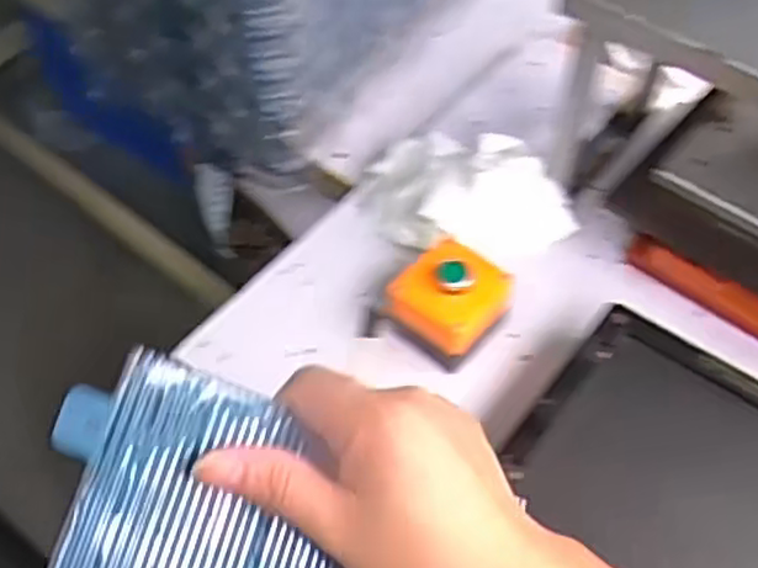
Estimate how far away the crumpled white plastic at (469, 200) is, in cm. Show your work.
Opposite edges: (362, 184), (577, 226)
Physical size: about 20.3 cm
Apparent size = sqrt((577 - 362)^2 + (226 - 184)^2) = 219 px
Focal length: about 830 px
Depth = focal length * physical size / apparent size = 830 * 20.3 / 219 = 76.9 cm
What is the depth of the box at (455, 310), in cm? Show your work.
Opposite edges: (485, 257), (411, 340)
Physical size: about 9.2 cm
Apparent size = sqrt((485 - 411)^2 + (340 - 257)^2) = 111 px
Depth = focal length * physical size / apparent size = 830 * 9.2 / 111 = 68.8 cm
